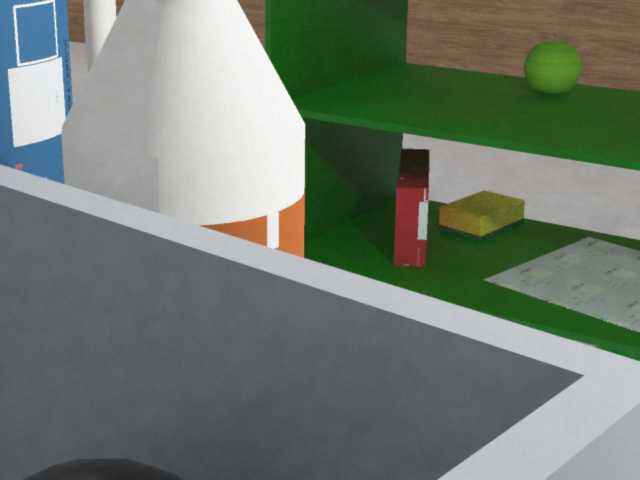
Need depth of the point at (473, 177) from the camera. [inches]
Close to 115.2 inches.
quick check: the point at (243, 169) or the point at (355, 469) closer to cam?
The point at (355, 469), I think.
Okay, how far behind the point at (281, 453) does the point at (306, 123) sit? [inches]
It's 42.3 inches deeper.
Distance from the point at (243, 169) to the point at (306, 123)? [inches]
Close to 40.0 inches.
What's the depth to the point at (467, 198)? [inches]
The camera is 55.4 inches from the point at (467, 198).
